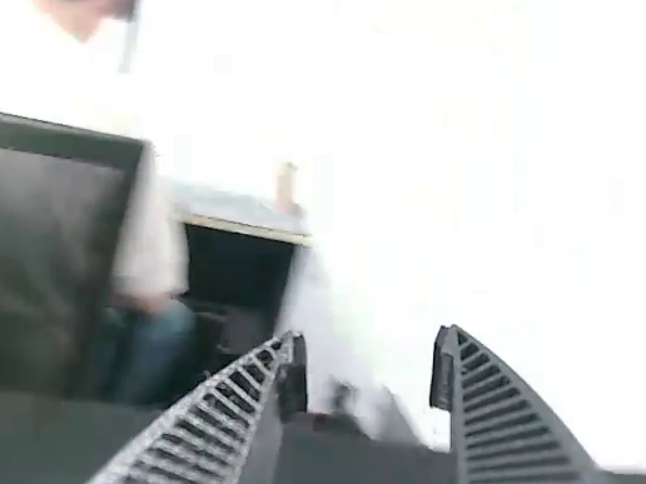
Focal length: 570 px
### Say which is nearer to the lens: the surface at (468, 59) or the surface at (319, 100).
the surface at (468, 59)

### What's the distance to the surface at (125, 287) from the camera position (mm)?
1124 millimeters

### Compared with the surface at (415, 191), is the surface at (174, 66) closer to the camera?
no

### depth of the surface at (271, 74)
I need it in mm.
1961 millimeters

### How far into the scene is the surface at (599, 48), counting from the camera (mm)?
777 millimeters

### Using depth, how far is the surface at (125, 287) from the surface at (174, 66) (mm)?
1044 millimeters

